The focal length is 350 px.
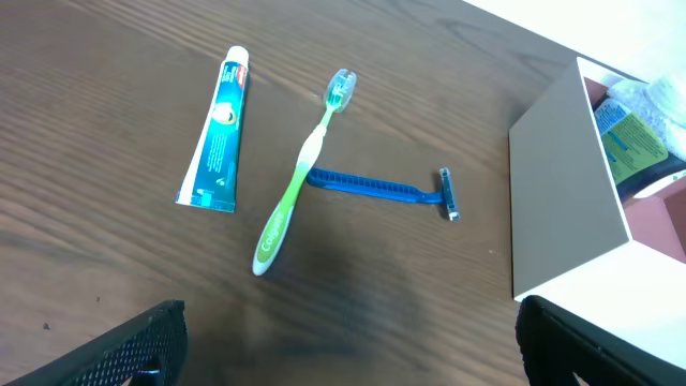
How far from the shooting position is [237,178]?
0.236m

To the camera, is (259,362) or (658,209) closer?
(259,362)

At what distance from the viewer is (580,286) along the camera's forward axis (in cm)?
20.9

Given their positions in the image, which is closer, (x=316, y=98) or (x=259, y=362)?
(x=259, y=362)

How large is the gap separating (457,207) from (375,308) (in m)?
0.114

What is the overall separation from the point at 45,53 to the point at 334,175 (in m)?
0.226

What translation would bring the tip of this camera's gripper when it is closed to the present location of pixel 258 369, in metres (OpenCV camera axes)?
(-0.044, 0.057, 0.083)

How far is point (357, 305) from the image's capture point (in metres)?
0.212

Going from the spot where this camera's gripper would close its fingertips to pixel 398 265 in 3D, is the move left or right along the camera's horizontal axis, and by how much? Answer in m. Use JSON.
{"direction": "right", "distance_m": 0.037}

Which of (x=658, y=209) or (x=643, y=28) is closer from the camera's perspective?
(x=658, y=209)

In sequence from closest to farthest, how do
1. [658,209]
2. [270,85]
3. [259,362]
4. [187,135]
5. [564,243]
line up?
[259,362]
[564,243]
[187,135]
[270,85]
[658,209]

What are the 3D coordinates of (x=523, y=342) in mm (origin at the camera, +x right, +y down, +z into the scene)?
(46, 38, 88)

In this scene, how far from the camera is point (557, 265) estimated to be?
0.213 m

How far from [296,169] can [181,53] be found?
14.9cm

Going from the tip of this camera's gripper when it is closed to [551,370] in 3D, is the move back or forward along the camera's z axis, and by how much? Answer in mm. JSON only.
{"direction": "back", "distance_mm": 19}

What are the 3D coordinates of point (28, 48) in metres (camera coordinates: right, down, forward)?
(-0.226, -0.103, 0.245)

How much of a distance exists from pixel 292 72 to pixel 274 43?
41 millimetres

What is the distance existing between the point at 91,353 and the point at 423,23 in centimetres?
46.8

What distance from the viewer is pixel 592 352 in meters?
0.064

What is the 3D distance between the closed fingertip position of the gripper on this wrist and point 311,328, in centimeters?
11.1

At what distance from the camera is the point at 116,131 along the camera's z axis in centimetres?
22.9

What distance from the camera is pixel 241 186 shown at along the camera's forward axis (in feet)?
0.767

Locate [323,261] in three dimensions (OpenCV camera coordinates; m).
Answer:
(-0.014, 0.043, 0.221)

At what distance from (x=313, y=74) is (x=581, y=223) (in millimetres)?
241

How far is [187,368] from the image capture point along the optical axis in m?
0.170

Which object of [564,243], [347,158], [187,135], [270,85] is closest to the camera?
[564,243]

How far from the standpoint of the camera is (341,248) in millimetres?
230
